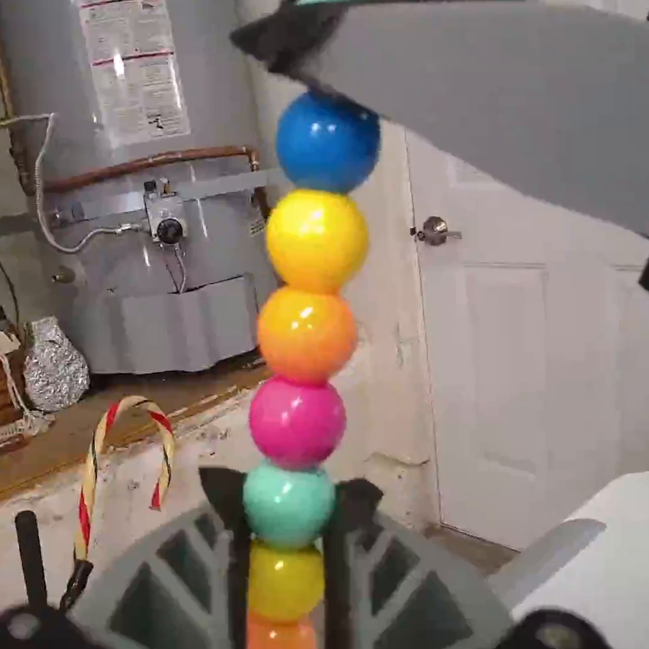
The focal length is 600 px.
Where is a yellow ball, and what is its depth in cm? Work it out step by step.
Position in the image: (311, 242)
Edge pixels: (265, 235), (367, 250)
Span in pixels = √((367 − 265)² + (250 − 235)²) = 103 px
Physical span ≈ 1.7 cm
Distance = focal length × physical span ÷ span in pixels = 600 × 1.7 ÷ 103 = 9.9 cm
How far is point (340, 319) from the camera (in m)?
0.099
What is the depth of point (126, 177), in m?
1.291
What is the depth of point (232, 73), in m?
1.442
